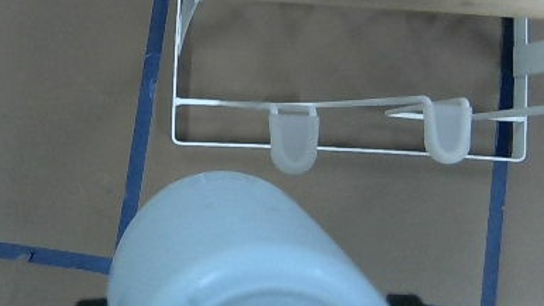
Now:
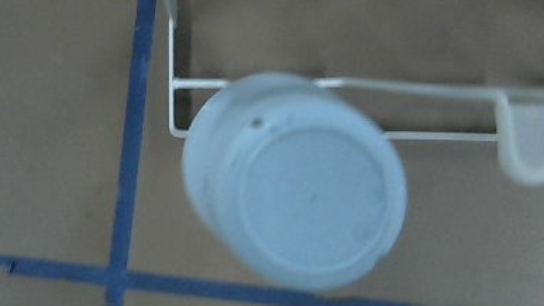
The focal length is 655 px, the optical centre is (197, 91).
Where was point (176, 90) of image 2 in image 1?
[178, 108]
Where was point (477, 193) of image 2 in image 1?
[421, 201]
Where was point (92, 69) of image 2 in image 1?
[108, 89]
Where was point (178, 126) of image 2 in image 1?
[178, 138]
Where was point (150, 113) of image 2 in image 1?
[154, 127]
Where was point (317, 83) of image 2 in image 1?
[292, 104]
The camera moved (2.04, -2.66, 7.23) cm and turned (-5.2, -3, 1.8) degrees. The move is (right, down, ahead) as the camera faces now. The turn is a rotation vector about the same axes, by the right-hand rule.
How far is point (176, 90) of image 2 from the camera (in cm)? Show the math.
In image 1: (178, 108)
Lens distortion: small
Without the rotation = (178, 108) rotated by (5.2, 3, -1.8) degrees = (212, 49)
Disparity in y = 49 - 90 = -41 px
Pixels from centre = 49 - 91 = -42 px
Depth = (focal length * move down - pixels from centre * move ahead) / disparity = (655 * (-2.66) - (-42) * 7.23) / (-41) = (-1742.3 - (-303.66)) / (-41) = -1438.64 / (-41) = 35.1 cm
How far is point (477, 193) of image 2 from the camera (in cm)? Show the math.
In image 1: (421, 201)
Lens distortion: small
Without the rotation = (421, 201) rotated by (5.2, 3, -1.8) degrees = (460, 135)
Disparity in y = 135 - 193 = -58 px
Pixels from centre = 135 - 91 = 44 px
Depth = (focal length * move down - pixels from centre * move ahead) / disparity = (655 * (-2.66) - 44 * 7.23) / (-58) = (-1742.3 - 318.12) / (-58) = -2060.42 / (-58) = 35.5 cm
